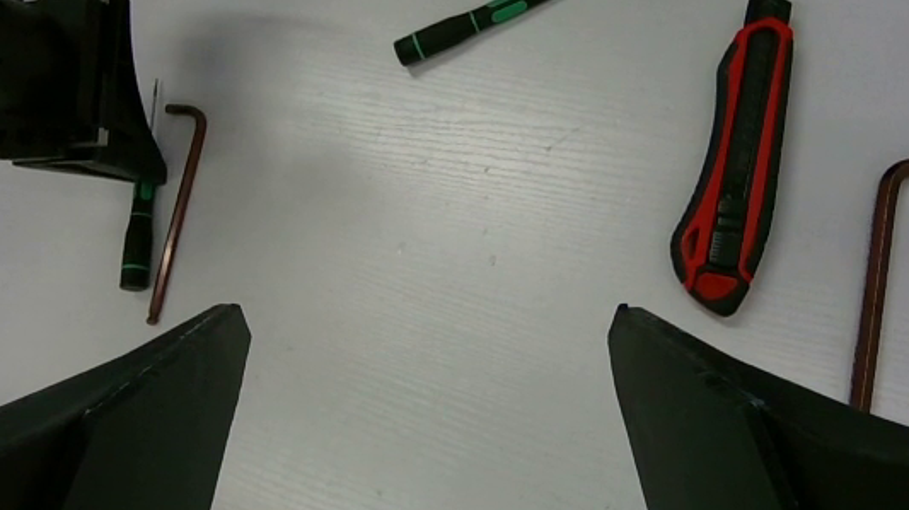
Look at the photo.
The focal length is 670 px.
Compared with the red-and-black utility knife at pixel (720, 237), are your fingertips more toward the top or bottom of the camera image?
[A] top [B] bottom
[B] bottom
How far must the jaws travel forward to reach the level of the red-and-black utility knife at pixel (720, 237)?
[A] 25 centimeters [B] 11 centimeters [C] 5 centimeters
[B] 11 centimeters
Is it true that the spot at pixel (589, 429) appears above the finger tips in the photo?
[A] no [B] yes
[A] no
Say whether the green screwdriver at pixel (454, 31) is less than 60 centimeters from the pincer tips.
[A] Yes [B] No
[A] Yes
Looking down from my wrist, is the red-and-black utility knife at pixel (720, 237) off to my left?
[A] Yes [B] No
[B] No
